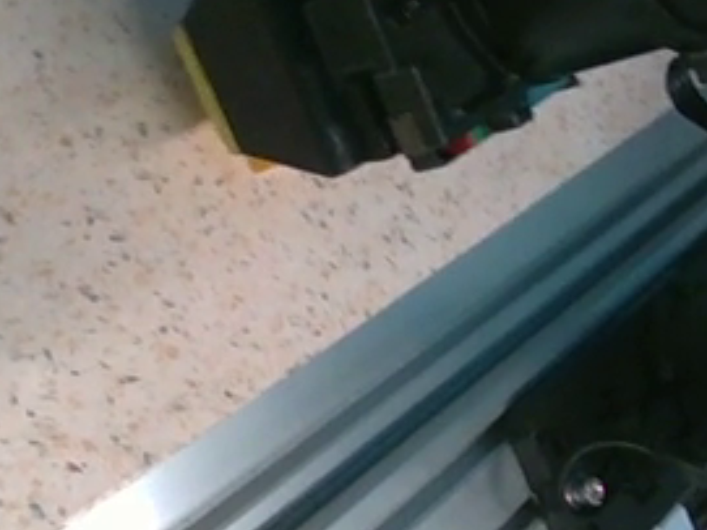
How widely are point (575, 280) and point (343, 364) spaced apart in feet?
0.407

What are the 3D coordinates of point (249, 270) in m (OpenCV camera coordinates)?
(-0.030, 0.002, 0.286)

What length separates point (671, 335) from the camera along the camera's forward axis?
0.382 metres

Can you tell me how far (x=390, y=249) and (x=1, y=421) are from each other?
139mm

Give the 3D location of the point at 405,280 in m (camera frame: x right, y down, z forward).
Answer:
(0.016, 0.005, 0.326)

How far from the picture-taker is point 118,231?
0.260 metres

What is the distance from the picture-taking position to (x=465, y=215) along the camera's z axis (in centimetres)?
35.1

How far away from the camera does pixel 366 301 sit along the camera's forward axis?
314 mm

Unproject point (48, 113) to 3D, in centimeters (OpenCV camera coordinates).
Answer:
(-7.8, -3.8, 25.2)

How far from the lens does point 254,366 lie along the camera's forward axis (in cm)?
28.1

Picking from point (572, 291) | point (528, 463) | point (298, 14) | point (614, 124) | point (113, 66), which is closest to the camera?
point (298, 14)

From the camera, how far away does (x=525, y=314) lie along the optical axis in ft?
1.208

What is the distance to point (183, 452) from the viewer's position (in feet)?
0.858

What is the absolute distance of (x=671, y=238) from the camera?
43.7cm

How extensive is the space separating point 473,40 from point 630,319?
0.211m

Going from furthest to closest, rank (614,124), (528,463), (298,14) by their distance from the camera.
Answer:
(614,124)
(528,463)
(298,14)

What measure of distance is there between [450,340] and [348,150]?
12.8cm

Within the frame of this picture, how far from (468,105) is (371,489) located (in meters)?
0.136

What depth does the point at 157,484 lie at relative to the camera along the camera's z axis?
255 mm

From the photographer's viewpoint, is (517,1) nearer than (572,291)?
Yes

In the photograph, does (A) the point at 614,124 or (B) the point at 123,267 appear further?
(A) the point at 614,124

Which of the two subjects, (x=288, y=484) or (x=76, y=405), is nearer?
(x=76, y=405)

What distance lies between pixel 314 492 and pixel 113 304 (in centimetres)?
8.2
